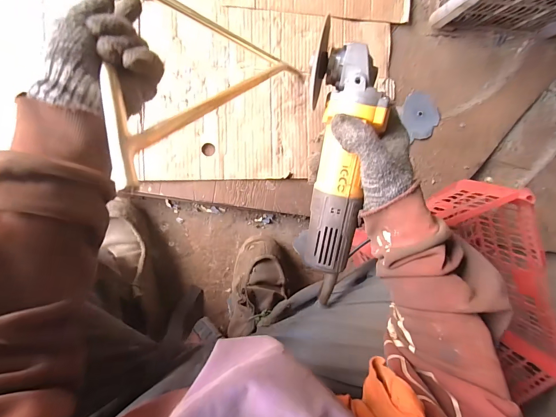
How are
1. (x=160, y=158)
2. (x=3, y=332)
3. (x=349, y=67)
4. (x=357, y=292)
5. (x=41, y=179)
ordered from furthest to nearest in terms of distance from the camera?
(x=160, y=158) > (x=357, y=292) > (x=349, y=67) > (x=41, y=179) > (x=3, y=332)

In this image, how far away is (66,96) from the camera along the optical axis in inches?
9.80

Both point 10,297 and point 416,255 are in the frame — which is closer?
point 10,297

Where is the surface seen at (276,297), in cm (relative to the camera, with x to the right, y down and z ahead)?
(-0.4, 17.2, 60.4)

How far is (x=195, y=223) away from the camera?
627mm

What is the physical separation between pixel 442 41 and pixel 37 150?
29.45 inches

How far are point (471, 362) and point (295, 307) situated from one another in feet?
0.930

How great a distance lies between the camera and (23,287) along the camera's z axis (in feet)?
0.761

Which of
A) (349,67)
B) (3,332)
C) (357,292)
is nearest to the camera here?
(3,332)

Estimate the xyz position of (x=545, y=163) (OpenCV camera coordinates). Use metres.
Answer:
(0.610, -0.106, 0.690)

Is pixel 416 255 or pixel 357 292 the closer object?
pixel 416 255

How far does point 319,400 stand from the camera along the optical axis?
0.625 feet

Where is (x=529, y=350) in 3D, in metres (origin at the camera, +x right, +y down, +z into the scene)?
(0.555, 0.311, 0.693)

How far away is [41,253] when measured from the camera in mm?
241

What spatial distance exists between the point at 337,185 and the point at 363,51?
142 mm

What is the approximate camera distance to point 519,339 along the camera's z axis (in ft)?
2.333

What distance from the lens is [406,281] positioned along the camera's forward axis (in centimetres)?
33.4

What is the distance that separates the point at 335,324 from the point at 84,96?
39.7 cm

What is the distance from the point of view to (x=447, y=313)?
0.318m

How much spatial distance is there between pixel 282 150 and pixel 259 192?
0.095 m

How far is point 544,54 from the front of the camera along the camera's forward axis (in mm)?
655

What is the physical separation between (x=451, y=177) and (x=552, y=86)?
31.4cm

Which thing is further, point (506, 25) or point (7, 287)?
point (506, 25)
